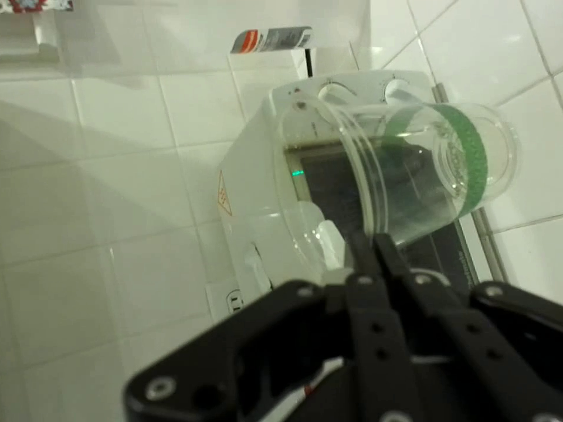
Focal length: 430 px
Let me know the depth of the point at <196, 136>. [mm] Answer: about 609 mm
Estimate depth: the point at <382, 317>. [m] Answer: about 0.101 m
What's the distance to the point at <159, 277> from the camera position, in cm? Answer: about 54.0 cm
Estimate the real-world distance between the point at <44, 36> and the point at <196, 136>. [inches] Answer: about 8.4 in
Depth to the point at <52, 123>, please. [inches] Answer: about 21.5 in
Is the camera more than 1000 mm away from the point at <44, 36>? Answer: no
